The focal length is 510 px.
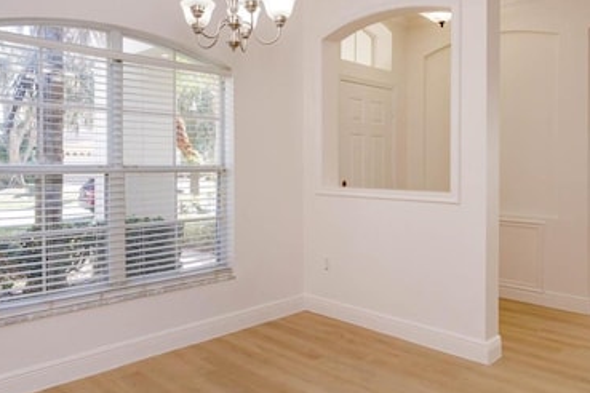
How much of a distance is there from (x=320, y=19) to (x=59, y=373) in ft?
10.9

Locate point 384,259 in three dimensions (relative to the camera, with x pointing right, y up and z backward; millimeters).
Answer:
(666, -481, -4031)

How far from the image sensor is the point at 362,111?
5.37m

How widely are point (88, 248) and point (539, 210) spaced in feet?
13.2

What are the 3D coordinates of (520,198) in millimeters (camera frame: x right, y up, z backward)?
(2103, -17, -5115)

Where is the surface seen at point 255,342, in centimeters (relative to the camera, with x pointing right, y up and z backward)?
(-30, -106, -371)

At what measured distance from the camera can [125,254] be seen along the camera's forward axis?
325 centimetres

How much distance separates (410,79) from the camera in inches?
232

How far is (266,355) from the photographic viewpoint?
11.4 ft

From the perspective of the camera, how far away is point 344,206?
168 inches

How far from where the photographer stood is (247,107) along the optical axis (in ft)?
12.9

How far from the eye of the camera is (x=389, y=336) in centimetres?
395

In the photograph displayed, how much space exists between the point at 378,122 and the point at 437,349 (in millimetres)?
2638

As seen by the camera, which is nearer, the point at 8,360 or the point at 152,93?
the point at 8,360

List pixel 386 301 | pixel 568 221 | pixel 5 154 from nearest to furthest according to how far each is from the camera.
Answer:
pixel 5 154
pixel 386 301
pixel 568 221

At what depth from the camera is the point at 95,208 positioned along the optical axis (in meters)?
3.09

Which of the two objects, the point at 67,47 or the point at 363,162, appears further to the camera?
the point at 363,162

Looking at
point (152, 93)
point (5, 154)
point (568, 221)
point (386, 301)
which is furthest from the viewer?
point (568, 221)

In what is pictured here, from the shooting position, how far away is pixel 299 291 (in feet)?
14.8

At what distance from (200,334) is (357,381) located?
1.18 meters

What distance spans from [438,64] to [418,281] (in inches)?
113

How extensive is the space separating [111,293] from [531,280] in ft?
12.6

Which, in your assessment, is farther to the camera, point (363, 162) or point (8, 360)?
point (363, 162)
